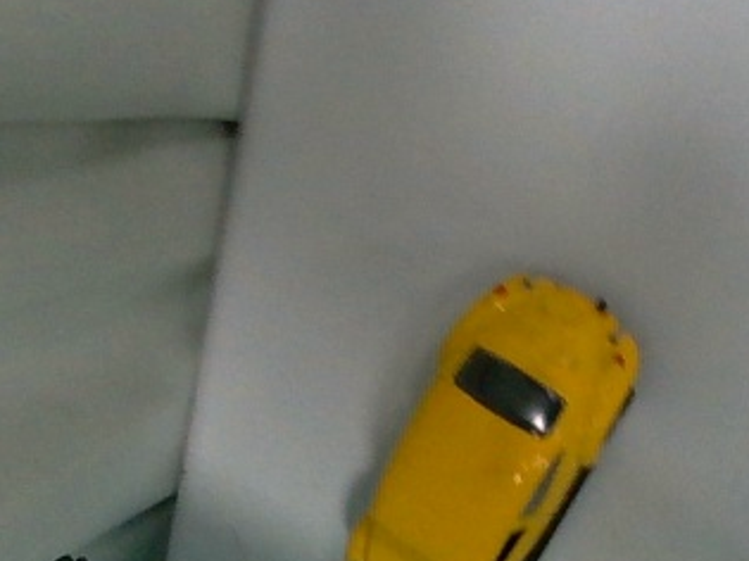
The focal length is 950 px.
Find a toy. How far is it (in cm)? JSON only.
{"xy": [498, 464], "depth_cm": 21.4}
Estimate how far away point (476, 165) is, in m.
0.240
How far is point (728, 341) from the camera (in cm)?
21.7
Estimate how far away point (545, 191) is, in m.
0.232
